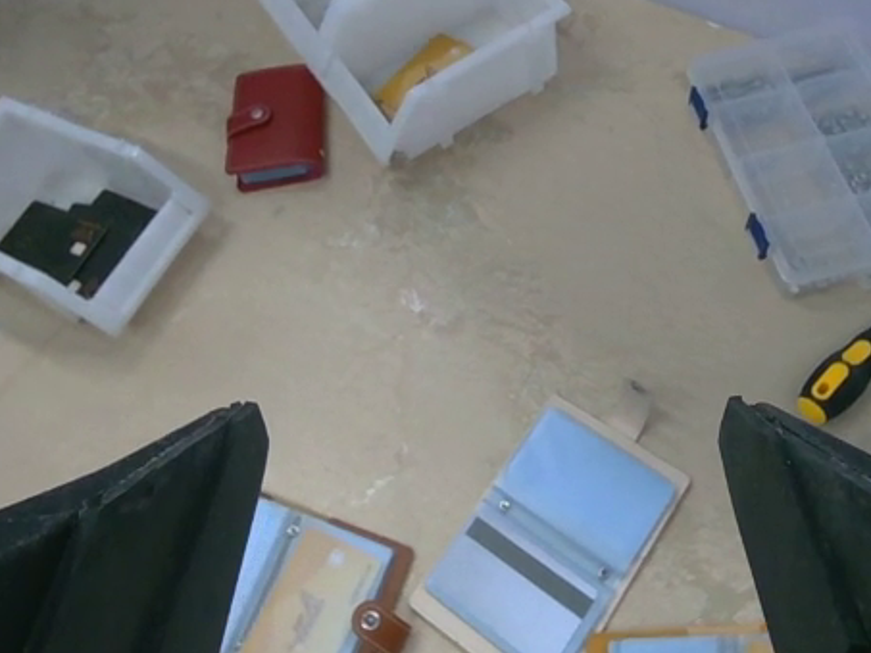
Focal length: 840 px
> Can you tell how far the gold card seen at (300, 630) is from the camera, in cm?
The gold card seen at (300, 630) lies at roughly 49.6 cm from the camera.
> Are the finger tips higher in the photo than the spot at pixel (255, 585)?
Yes.
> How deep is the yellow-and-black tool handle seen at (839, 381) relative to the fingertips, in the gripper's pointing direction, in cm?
In the pointing direction, the distance still to close between the jaws and the yellow-and-black tool handle seen at (839, 381) is 20.7 cm.
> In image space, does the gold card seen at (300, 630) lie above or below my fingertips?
The gold card seen at (300, 630) appears below the fingertips in the image.
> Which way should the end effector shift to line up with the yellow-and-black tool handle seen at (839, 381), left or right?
From the hand's current position, the yellow-and-black tool handle seen at (839, 381) is to the right.
